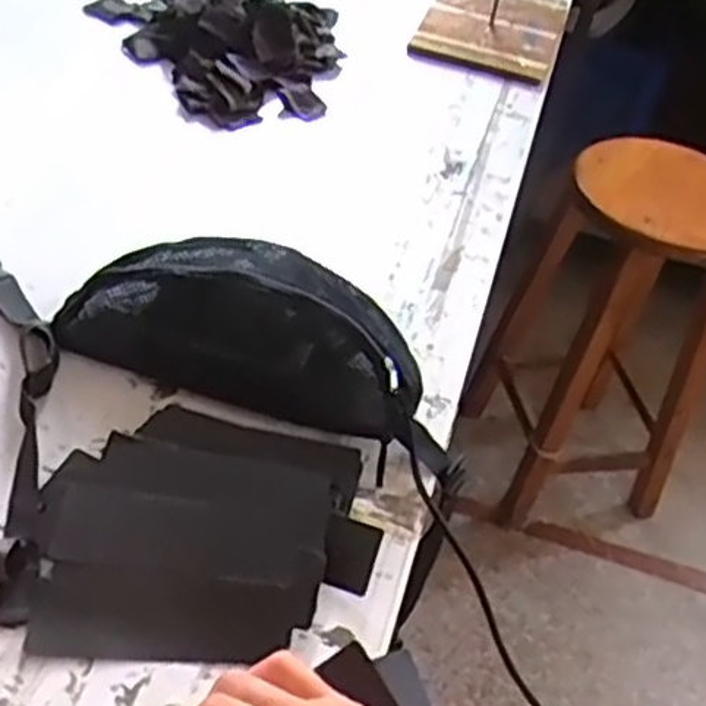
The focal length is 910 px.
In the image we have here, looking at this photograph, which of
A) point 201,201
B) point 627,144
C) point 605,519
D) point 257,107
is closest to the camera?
point 201,201

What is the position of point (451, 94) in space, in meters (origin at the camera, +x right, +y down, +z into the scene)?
(0.120, -0.313, 1.092)

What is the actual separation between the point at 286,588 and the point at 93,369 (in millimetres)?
247

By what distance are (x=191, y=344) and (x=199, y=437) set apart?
9.2cm

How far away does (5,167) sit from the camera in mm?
886

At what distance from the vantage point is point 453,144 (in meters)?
1.013

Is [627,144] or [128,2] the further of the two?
[627,144]

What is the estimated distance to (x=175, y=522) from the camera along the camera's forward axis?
0.597 metres

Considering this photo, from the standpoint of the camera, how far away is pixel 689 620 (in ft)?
5.066

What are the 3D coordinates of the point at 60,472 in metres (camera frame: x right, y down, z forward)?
(-0.197, 0.080, 0.619)

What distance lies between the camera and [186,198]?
87.8 centimetres

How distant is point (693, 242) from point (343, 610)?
2.766ft

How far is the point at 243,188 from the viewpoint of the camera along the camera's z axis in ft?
2.965

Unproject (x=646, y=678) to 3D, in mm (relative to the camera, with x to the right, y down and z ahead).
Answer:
(456, 505, 1439)

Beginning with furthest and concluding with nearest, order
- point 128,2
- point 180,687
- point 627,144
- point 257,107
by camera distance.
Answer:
point 627,144
point 128,2
point 257,107
point 180,687

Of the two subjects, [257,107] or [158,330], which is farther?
[257,107]

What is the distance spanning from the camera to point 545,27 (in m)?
1.256

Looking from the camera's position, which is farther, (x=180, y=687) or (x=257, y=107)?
(x=257, y=107)

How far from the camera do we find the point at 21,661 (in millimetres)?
536

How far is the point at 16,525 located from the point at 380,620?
241 millimetres

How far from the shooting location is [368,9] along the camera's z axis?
1228 millimetres

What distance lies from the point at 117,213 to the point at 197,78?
242 mm

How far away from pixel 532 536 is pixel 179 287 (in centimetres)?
110.4
